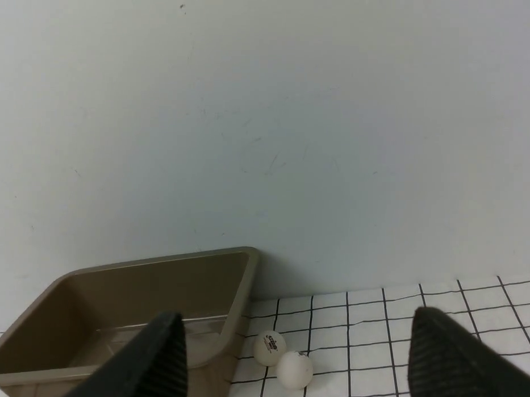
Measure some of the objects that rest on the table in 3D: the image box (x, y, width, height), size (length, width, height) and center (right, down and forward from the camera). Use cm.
- white ball: [276, 351, 37, 39]; [3.8, 2.2, 3.4]; [3.3, 18.7, 54.3] cm

